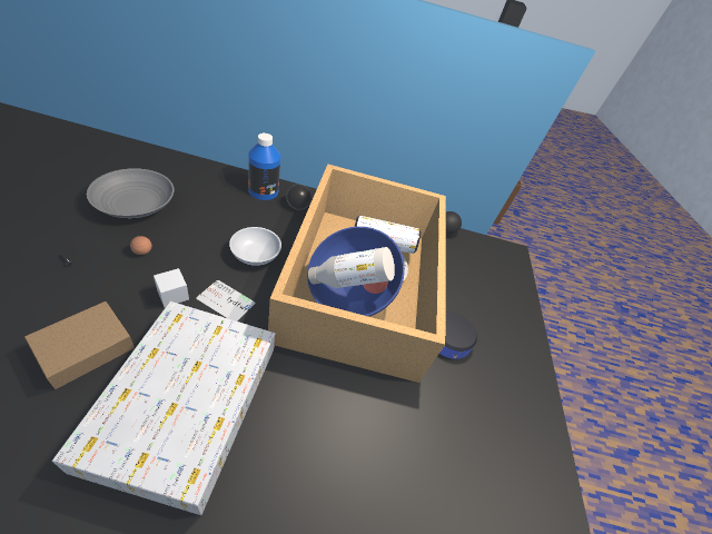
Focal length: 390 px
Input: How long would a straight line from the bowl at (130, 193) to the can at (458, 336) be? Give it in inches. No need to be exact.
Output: 28
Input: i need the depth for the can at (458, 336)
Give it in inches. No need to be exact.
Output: 27
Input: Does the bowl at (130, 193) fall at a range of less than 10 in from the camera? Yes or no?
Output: No
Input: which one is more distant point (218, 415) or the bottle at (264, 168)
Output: bottle at (264, 168)
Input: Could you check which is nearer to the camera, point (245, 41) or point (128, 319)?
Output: point (128, 319)
